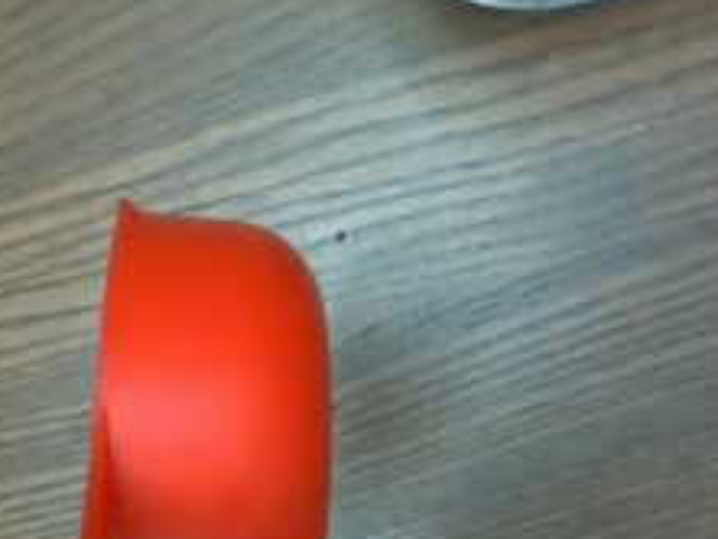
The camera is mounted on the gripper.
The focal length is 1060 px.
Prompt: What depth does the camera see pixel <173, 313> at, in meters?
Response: ~0.130 meters.

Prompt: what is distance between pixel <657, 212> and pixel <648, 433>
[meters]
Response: ~0.062 meters.

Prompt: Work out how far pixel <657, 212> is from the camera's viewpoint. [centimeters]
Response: ~32.1 centimeters.

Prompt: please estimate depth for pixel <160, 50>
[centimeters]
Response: ~33.6 centimeters.

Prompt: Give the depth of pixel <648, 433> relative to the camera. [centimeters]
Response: ~31.5 centimeters.

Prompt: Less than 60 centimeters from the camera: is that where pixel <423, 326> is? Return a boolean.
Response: True

